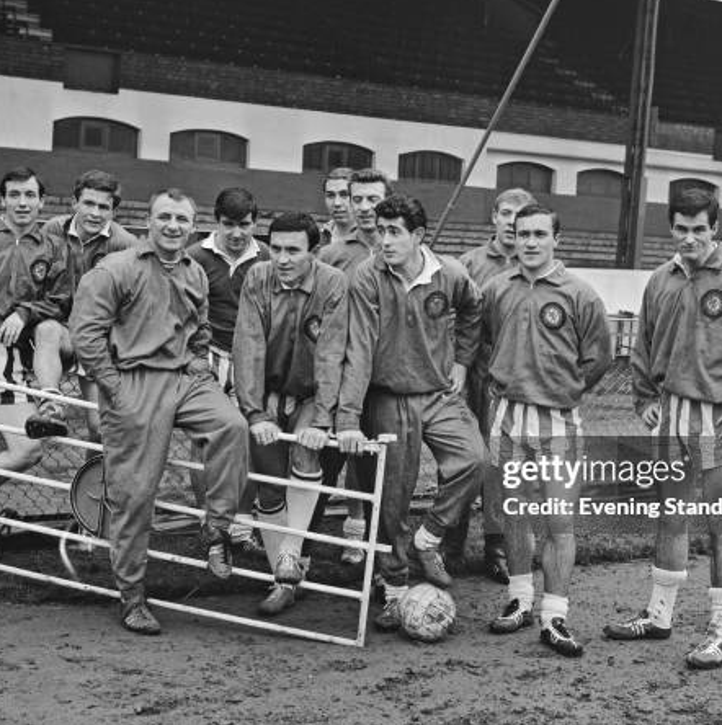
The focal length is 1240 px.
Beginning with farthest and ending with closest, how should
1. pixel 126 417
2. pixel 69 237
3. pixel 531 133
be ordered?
1. pixel 531 133
2. pixel 69 237
3. pixel 126 417

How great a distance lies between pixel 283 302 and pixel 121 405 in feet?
3.29

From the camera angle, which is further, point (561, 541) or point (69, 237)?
point (69, 237)

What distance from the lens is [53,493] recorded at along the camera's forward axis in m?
8.86

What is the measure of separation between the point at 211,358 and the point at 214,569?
1.71 metres

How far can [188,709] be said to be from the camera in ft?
16.2

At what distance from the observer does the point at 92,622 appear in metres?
6.05

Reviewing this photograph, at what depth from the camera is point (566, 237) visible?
25734mm

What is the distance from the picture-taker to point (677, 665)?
18.7 feet

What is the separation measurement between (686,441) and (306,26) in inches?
837

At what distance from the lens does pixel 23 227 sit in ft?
22.2

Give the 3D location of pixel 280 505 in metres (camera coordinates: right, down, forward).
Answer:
(-0.42, 0.75, 6.55)

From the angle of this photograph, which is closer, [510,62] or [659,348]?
[659,348]

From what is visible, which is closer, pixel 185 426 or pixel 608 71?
pixel 185 426

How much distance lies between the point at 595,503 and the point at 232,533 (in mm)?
2945

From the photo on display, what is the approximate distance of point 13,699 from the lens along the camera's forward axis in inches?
196

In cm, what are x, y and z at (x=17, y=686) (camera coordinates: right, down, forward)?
(-140, 132, 513)

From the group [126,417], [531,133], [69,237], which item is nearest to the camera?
[126,417]

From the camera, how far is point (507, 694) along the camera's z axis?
5.23 meters

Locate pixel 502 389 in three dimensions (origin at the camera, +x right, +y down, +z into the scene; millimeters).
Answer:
(696, 133, 6093)

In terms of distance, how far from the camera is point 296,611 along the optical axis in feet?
21.0

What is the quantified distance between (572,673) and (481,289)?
7.45 ft

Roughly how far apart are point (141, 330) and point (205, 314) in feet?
1.38
